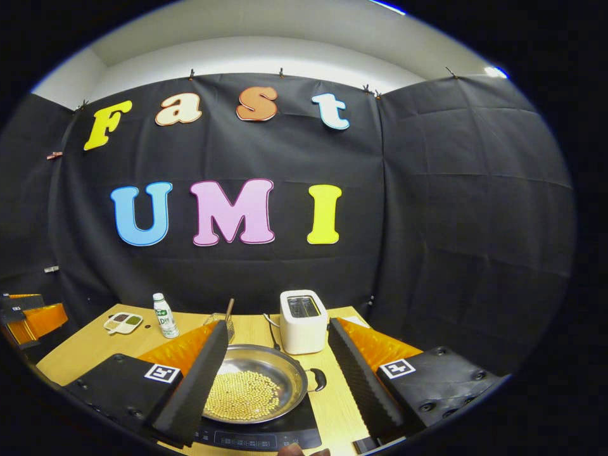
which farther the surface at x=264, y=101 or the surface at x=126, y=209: the surface at x=264, y=101
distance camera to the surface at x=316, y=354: 51.1 cm
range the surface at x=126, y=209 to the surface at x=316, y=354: 104.7 cm
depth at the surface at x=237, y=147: 83.5 cm
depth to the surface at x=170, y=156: 74.1 cm
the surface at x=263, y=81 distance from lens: 84.6 cm
